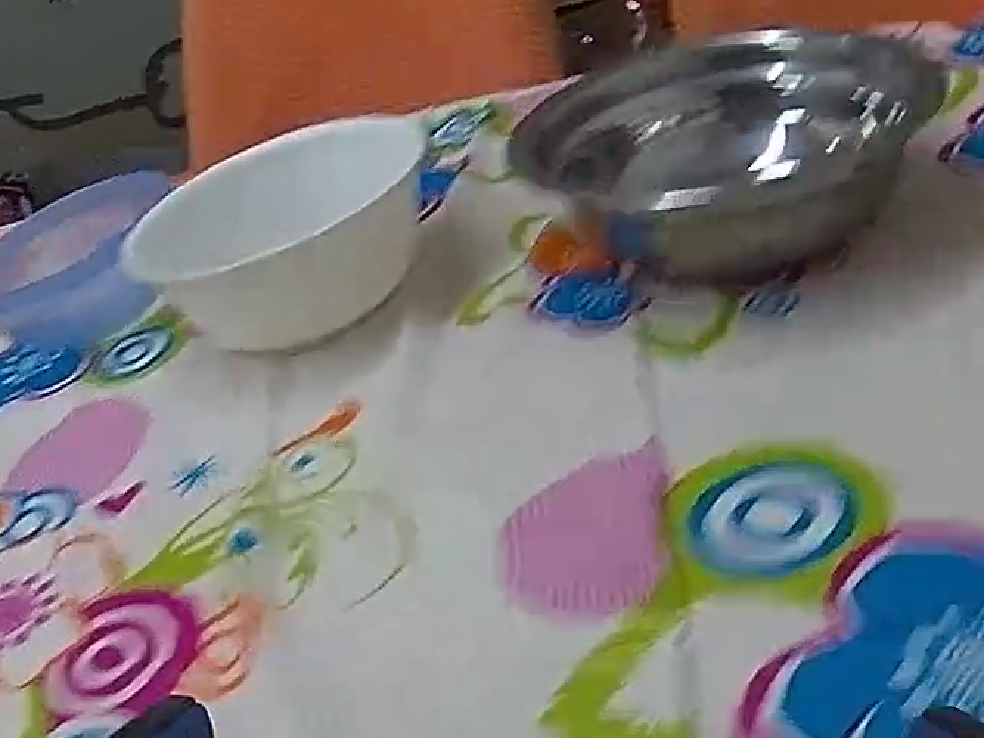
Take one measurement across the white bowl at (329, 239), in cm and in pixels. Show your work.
Actual size ≈ 9.1 cm
Edge pixels: (161, 291), (416, 193)
Apparent size = √((416 − 161)² + (291 − 193)²) = 273 px
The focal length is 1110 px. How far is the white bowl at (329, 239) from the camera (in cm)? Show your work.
Depth = focal length × actual size ÷ apparent size = 1110 × 9.1 ÷ 273 = 37.0 cm
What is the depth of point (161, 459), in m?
0.346
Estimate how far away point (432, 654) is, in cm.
24.9
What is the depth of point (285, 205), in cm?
42.3
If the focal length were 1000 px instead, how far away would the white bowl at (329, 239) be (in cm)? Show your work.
Depth = focal length × actual size ÷ apparent size = 1000 × 9.1 ÷ 273 = 33.3 cm
